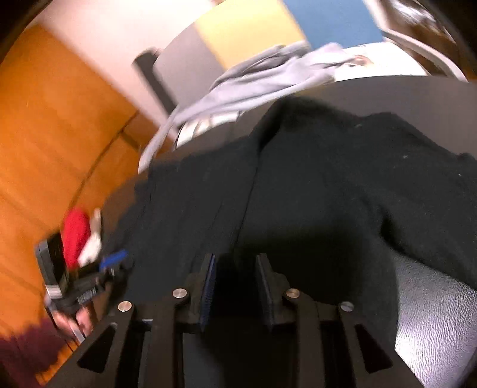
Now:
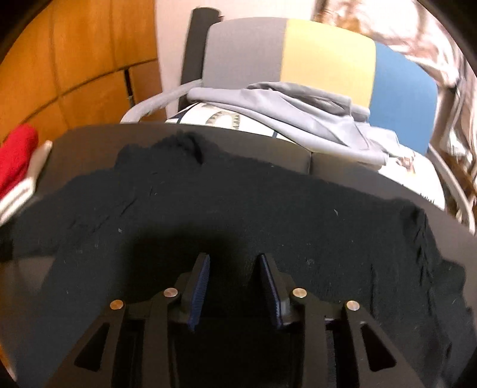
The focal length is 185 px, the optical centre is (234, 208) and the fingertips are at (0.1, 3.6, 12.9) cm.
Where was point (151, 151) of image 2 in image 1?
[149, 180]
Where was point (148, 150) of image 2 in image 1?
[145, 178]
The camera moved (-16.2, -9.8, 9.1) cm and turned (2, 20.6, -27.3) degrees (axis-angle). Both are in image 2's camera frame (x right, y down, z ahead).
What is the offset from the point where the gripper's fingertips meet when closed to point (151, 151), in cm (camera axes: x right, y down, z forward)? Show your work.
Same point in image 1: (149, 180)
Lens distortion: too large to triangulate
Depth ≈ 21.2 cm
Right of the camera ≈ -10.6 cm
Down from the camera ≈ -7.2 cm
From the fingertips = (right, down, depth) - fingertips = (-10.6, -7.2, 21.2) - (0.1, 3.6, 12.9) = (-10.7, -10.8, 8.3) cm
Would closing now pinch that exact spot? no
